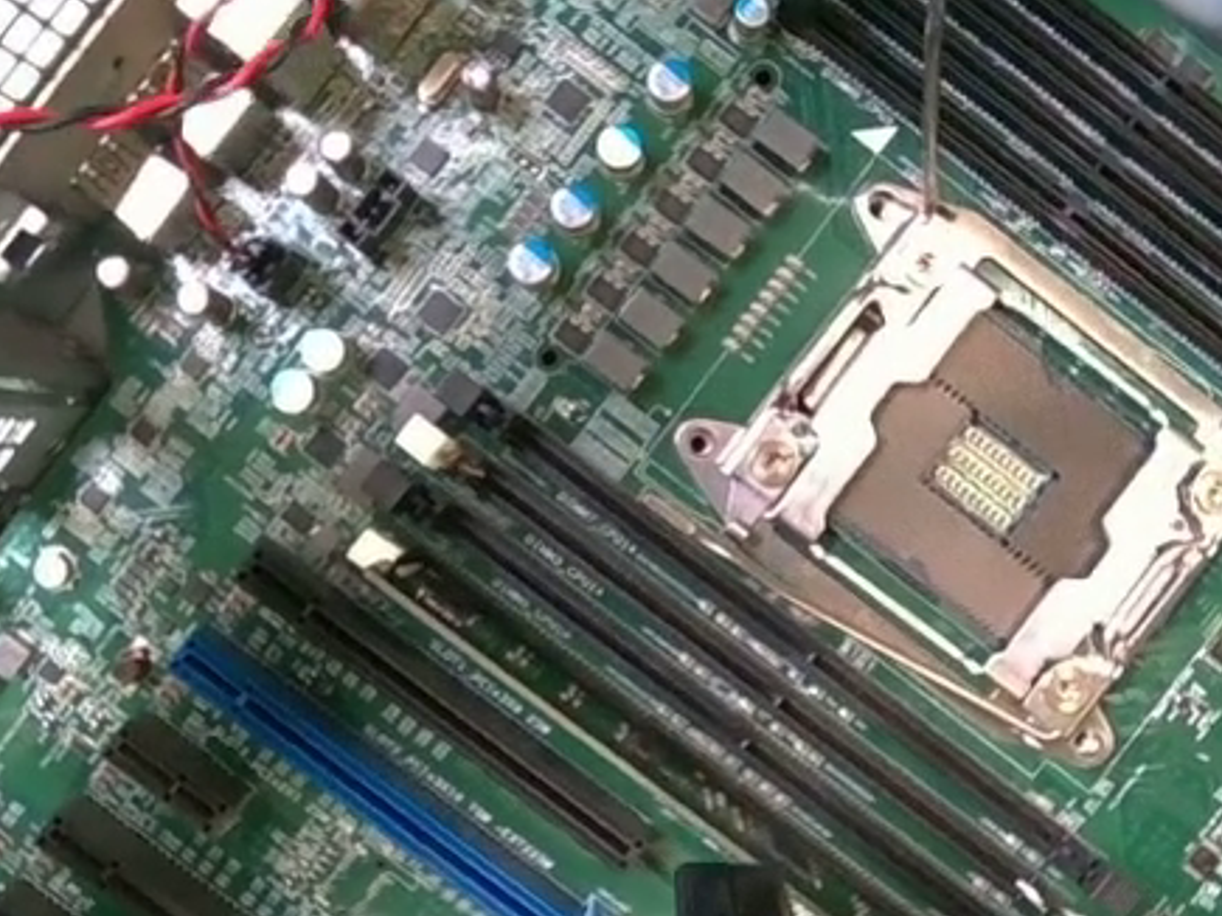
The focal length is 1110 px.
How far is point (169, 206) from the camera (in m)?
0.193
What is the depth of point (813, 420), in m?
0.205
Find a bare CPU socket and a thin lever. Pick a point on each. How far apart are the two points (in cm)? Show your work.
Bare CPU socket: at (987, 467), depth: about 21.0 cm
Thin lever: at (934, 46), depth: about 16.0 cm
Difference in the image plane: about 6.5 cm
Depth difference = 21.0 - 16.0 = 5.0 cm
Straight-line distance = sqrt(difference in the image plane^2 + depth difference^2) = sqrt(6.5^2 + 5.0^2) = 8.2 cm
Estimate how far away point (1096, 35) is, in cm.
20.5
